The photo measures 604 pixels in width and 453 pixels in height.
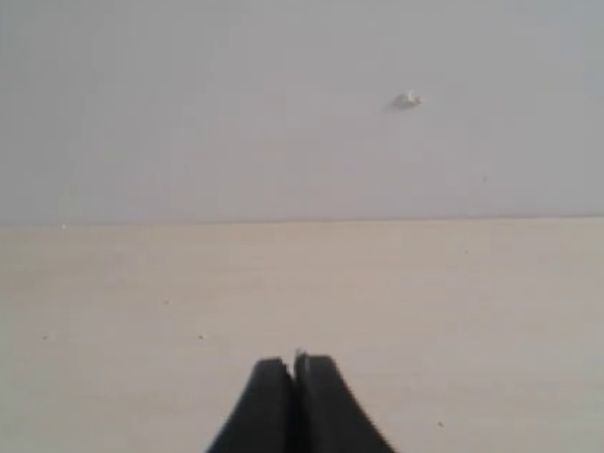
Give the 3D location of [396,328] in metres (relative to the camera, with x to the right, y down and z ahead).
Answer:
(0.073, 0.078, 0.541)

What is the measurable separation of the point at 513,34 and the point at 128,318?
1.344 ft

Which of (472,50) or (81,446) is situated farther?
(472,50)

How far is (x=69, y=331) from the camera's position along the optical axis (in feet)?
1.756

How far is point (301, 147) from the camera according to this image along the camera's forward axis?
67.4 cm

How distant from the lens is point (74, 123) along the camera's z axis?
2.144 feet

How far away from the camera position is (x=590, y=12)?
0.617m

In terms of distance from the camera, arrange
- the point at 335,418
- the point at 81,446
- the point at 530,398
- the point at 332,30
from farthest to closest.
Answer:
1. the point at 332,30
2. the point at 530,398
3. the point at 81,446
4. the point at 335,418

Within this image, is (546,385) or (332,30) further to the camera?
(332,30)

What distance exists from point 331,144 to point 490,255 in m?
0.182

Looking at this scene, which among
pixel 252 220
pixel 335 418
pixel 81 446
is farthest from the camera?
pixel 252 220

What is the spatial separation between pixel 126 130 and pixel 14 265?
16.0cm

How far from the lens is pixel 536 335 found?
533 millimetres

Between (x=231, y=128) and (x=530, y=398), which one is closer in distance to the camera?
(x=530, y=398)

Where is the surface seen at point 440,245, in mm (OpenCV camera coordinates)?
(133, 18, 674)

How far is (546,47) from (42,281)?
48.9 centimetres

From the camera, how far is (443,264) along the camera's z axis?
25.08 inches

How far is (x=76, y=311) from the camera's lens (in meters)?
0.561

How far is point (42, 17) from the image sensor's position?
0.601 meters

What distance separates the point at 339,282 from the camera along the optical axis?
607 mm

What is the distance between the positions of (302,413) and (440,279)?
531 mm

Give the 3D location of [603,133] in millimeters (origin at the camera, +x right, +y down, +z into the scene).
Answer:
(286, -89, 678)

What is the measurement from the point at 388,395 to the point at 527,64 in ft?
1.124
